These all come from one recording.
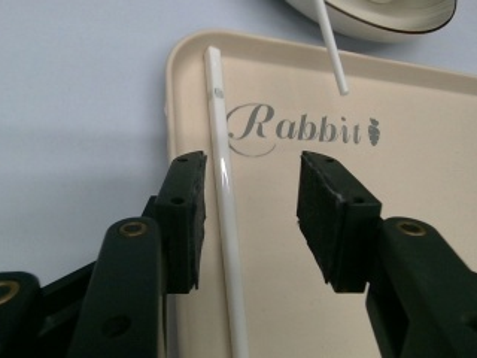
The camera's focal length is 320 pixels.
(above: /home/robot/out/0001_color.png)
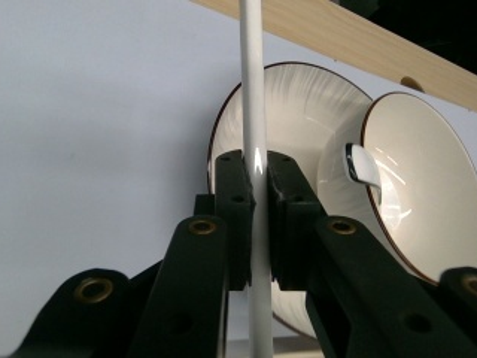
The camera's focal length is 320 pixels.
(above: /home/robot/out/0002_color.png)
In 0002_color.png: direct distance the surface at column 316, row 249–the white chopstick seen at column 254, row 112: 49 mm.
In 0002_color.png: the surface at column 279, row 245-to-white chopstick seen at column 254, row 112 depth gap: 20 mm.
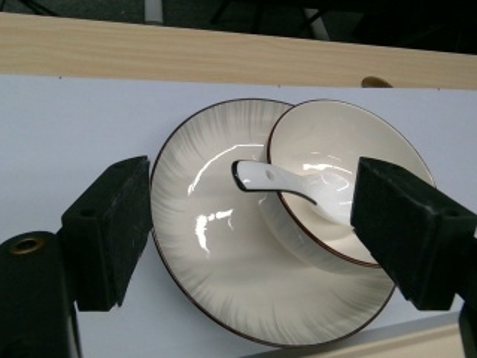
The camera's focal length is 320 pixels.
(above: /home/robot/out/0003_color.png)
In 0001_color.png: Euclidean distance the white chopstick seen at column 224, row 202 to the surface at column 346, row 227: 75 mm.
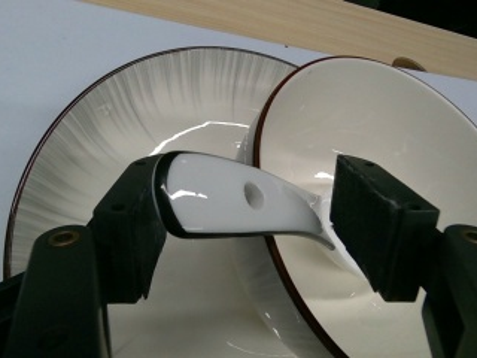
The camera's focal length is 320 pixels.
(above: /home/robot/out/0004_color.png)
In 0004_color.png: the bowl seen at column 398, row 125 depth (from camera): 139 mm.
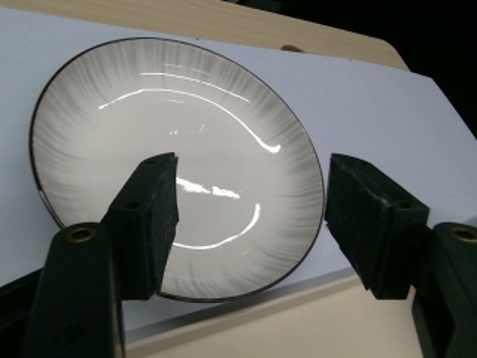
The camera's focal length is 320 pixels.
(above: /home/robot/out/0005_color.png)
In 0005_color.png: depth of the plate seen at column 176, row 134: 228 mm.
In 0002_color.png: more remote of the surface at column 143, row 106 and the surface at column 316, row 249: The surface at column 143, row 106.
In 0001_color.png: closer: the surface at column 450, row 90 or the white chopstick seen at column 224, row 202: The white chopstick seen at column 224, row 202.
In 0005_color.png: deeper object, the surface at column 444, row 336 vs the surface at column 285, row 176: The surface at column 285, row 176.
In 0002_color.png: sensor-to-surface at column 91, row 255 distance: 159 mm.
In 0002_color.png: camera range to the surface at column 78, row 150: 170 mm.
